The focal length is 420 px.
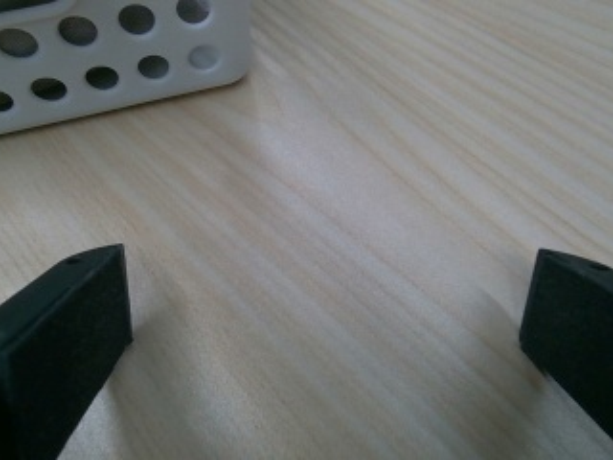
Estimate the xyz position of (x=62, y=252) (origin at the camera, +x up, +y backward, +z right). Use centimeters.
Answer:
(-0.6, -10.4, -6.3)

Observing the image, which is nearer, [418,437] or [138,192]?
[418,437]

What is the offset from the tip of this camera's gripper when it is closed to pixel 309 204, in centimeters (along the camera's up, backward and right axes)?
(1.4, -0.1, -0.2)

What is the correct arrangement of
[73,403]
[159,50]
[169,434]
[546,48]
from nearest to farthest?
[73,403] → [169,434] → [159,50] → [546,48]

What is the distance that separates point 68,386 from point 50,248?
5.6 centimetres

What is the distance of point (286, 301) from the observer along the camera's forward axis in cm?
10.1

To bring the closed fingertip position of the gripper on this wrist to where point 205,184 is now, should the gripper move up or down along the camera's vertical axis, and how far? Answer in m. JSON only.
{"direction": "up", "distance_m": 0.019}

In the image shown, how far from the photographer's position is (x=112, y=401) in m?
0.088

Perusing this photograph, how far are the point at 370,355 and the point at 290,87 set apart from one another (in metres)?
0.086

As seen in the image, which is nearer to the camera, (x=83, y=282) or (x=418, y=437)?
(x=83, y=282)

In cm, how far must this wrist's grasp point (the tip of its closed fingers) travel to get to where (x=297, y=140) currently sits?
3.5

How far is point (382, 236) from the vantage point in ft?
0.362

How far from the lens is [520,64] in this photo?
5.68 inches

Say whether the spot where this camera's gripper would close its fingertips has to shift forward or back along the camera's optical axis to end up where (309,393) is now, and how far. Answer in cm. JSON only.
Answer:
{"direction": "back", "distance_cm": 2.2}

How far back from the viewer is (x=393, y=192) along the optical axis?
0.117 metres

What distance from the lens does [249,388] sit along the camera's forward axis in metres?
0.091

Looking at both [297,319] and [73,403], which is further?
[297,319]

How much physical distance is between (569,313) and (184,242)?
0.084 meters

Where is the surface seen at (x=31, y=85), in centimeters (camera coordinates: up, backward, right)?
(3.9, -10.6, -7.3)

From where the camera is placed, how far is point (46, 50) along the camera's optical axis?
9.8 centimetres

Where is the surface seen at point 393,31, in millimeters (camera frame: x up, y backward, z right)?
(70, -149, 31)

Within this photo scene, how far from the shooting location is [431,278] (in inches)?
4.15

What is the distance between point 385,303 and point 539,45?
0.114m

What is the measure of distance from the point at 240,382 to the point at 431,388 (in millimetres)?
42

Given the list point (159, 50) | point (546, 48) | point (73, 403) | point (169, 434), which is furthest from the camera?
point (546, 48)

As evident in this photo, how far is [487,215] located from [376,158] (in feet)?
0.112

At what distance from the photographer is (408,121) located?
130mm
